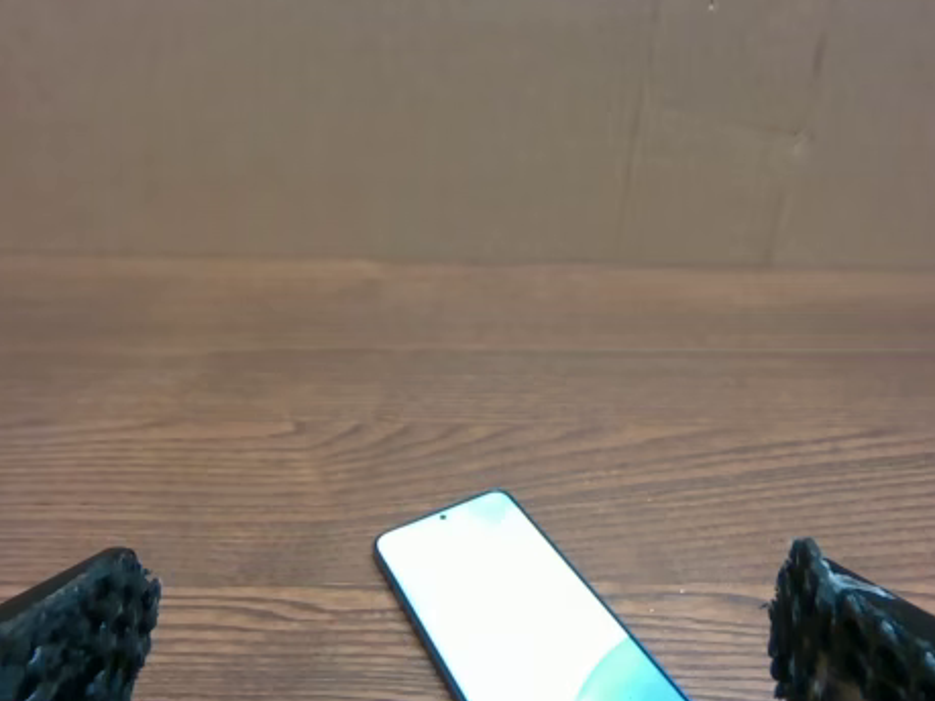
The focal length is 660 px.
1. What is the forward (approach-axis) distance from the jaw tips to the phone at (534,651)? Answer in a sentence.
The approach-axis offset between the TCP and the phone at (534,651) is 11.2cm.
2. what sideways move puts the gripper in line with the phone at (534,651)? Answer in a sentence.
Measured sideways from the fingers, the position of the phone at (534,651) is 2.6cm right.
